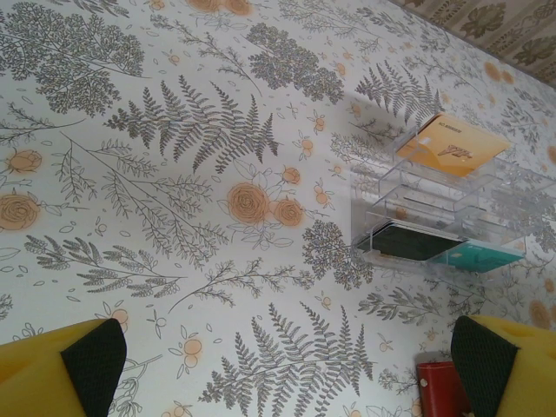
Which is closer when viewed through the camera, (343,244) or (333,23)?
(343,244)

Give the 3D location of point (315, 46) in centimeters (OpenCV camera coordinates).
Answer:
(4.3, -20.1, 41.6)

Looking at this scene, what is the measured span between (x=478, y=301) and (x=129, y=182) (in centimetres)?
39.7

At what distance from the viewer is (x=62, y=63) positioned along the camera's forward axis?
283 mm

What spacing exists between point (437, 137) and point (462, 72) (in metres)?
0.333

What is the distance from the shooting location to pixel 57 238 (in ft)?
0.794

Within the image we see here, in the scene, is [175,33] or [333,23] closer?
[175,33]

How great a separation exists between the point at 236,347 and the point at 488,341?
0.224 meters

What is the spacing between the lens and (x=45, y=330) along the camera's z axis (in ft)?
0.731

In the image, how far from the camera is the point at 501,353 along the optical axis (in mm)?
73

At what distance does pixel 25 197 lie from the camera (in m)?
0.242

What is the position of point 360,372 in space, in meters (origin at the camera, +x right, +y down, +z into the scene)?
(0.073, 0.148, 0.305)

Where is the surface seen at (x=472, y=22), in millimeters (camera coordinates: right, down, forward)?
(331, -324, 580)

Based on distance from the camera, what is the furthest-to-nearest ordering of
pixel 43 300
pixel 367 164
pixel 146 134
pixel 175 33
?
pixel 367 164, pixel 175 33, pixel 146 134, pixel 43 300

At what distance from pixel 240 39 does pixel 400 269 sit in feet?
0.999

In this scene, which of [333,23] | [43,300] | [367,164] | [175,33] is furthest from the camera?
[333,23]

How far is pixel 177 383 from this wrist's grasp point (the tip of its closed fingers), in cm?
19.2

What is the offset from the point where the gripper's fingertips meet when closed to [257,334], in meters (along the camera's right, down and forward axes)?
(-0.021, 0.069, 0.185)

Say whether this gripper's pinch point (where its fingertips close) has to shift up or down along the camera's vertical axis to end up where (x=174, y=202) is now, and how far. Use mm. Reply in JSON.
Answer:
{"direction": "up", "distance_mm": 40}

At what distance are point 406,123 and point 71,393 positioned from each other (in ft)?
1.475

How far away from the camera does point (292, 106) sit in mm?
371

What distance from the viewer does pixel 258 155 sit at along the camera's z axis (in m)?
0.333

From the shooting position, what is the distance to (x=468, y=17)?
57.4cm

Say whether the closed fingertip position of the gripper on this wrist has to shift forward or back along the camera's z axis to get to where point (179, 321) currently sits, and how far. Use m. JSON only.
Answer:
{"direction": "forward", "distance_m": 0.164}

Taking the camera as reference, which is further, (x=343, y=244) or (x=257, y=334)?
(x=343, y=244)

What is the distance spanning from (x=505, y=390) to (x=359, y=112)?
0.376 metres

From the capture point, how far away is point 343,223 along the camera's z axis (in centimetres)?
34.9
